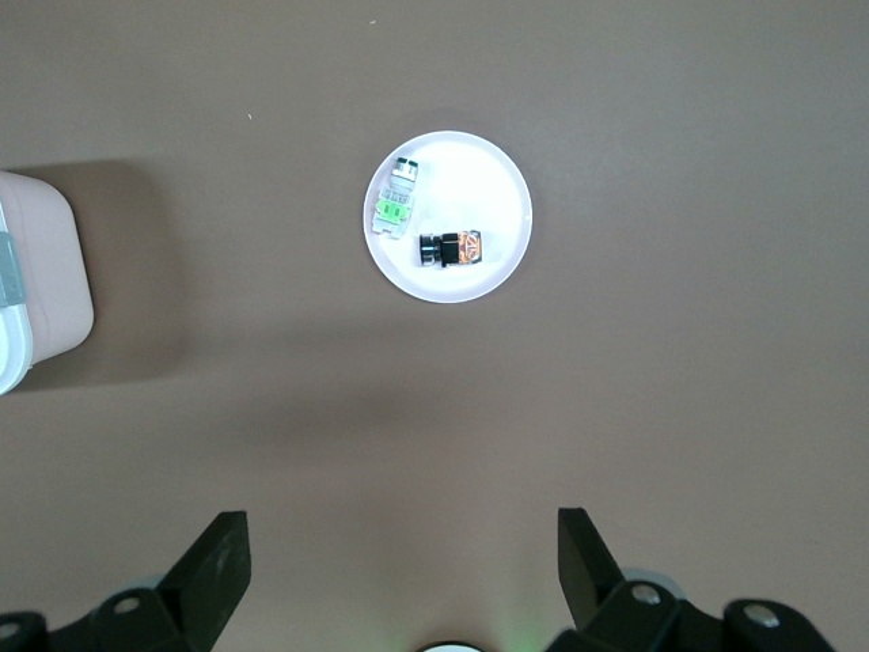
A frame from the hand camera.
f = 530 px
(1) Move the end effector until it points at the green-and-white switch at 397,205 — how far in each direction, sideways and vertical?
Solution: In the wrist camera view, aligning the jaws with the green-and-white switch at 397,205 takes a move of 28 millimetres to the left and 143 millimetres up.
(2) remaining gripper advance to the green-and-white switch at 397,205?
Solution: Depth-wise, along the approach, the green-and-white switch at 397,205 lies in front of the fingers by 416 millimetres.
(3) In the gripper's frame, what is the left/right and up/down move toward the orange switch at 454,247?
Solution: Aligning the claw with the orange switch at 454,247 in the tool frame takes 33 millimetres to the right and 99 millimetres up.
(4) how far away is the orange switch at 454,247 from the camera in this shot
Solution: The range from the camera to the orange switch at 454,247 is 574 millimetres.
